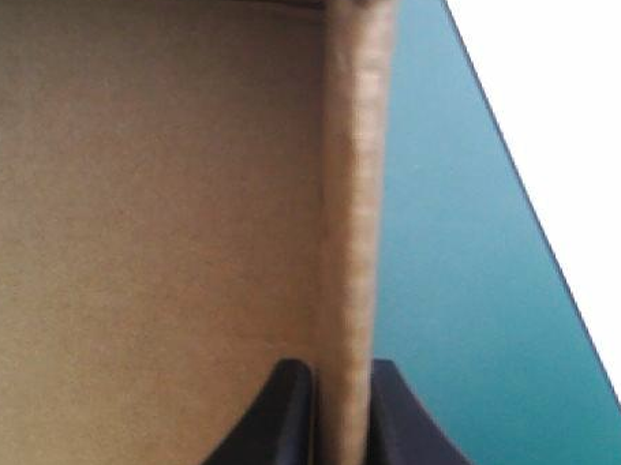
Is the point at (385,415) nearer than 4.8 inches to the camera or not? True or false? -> True.
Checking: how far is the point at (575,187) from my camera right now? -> 11.5 inches from the camera.
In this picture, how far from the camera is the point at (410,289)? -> Looks like 11.1 inches.
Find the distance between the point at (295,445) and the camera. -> Its depth is about 3.6 inches.
